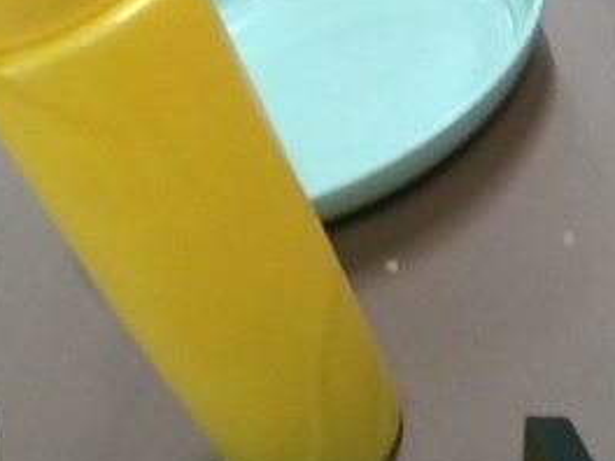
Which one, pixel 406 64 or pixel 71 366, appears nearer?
pixel 71 366

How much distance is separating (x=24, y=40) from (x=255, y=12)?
0.923ft

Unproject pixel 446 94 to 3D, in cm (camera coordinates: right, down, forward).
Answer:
(4.9, -4.9, 31.6)

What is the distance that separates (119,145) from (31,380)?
0.170m

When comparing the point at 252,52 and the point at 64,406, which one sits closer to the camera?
the point at 64,406

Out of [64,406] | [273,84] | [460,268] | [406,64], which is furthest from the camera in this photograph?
[273,84]

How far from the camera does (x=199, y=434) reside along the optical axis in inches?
10.15

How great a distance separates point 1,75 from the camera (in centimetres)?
14.3

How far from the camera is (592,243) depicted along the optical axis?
253 mm

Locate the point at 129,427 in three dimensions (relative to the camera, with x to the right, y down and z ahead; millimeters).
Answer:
(-51, 56, 270)

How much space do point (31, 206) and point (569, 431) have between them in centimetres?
28.4

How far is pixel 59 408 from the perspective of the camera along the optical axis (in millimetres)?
285

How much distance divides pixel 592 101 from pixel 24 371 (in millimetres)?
206

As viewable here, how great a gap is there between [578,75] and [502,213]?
6.8cm

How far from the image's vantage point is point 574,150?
28.1cm

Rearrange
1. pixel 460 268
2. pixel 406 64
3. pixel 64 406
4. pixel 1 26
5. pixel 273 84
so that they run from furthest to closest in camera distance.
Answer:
pixel 273 84
pixel 406 64
pixel 64 406
pixel 460 268
pixel 1 26

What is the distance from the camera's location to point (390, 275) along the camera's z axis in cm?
27.2

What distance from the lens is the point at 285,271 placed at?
0.596 feet

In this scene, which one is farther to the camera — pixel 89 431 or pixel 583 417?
pixel 89 431

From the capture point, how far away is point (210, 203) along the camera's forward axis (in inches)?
6.48

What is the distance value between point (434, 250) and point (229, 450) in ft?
0.303

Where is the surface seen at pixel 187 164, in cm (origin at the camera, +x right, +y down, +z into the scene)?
(-2.1, -1.2, 15.8)

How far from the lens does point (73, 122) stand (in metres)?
0.148
